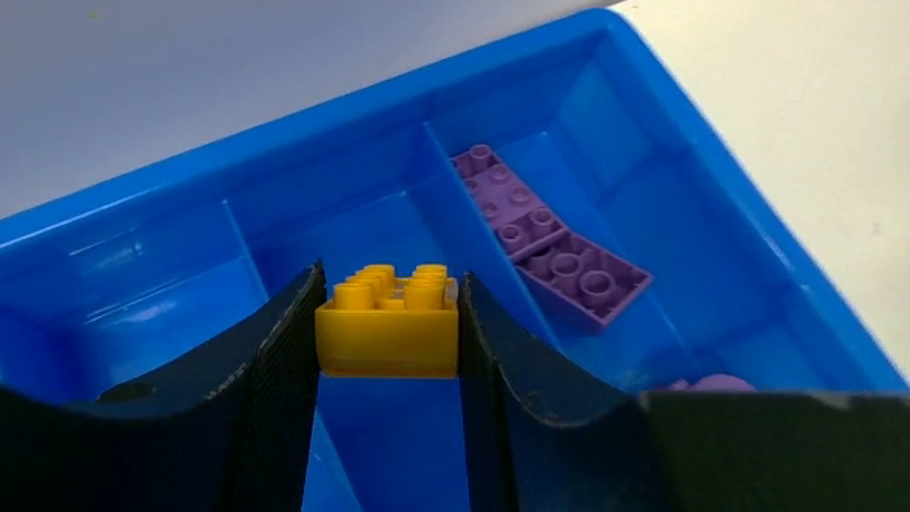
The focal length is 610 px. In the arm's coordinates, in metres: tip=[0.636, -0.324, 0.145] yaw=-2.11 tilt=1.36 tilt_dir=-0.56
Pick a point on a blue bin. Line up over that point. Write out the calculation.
Blue bin: at (310, 165)
Spot straight below the gripper: (390, 280)
Gap right in the image: about -0.027 m
Gap up in the image: about 0.063 m
Image right, in the arm's axes = (cos(yaw), sin(yaw)) = (cos(-2.11), sin(-2.11)) = (-0.513, -0.858)
Image up, in the arm's axes = (-sin(yaw), cos(yaw)) = (0.858, -0.513)
Move = gap right * image right + gap up * image up = -0.027 * (-0.513, -0.858) + 0.063 * (0.858, -0.513) = (0.068, -0.009) m
Goal = tip + move = (0.636, -0.324) + (0.068, -0.009) = (0.704, -0.333) m
Distance to move = sqrt(0.068^2 + (-0.009)^2) = 0.069 m
Lined up to begin with (within 0.02 m)? 0.069 >= 0.02, so no
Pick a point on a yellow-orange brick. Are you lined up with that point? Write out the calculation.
Yellow-orange brick: at (387, 321)
Spot straight below the gripper: (390, 280)
Gap right in the image: about -0.002 m
Gap up in the image: about -0.016 m
Image right, in the arm's axes = (cos(yaw), sin(yaw)) = (cos(-2.11), sin(-2.11)) = (-0.513, -0.858)
Image up, in the arm's axes = (-sin(yaw), cos(yaw)) = (0.858, -0.513)
Move = gap right * image right + gap up * image up = -0.002 * (-0.513, -0.858) + (-0.016) * (0.858, -0.513) = (-0.013, 0.010) m
Goal = tip + move = (0.636, -0.324) + (-0.013, 0.010) = (0.623, -0.314) m
Distance to move = sqrt((-0.013)^2 + 0.010^2) = 0.016 m
Lined up (within 0.02 m)? 0.016 < 0.02, so yes
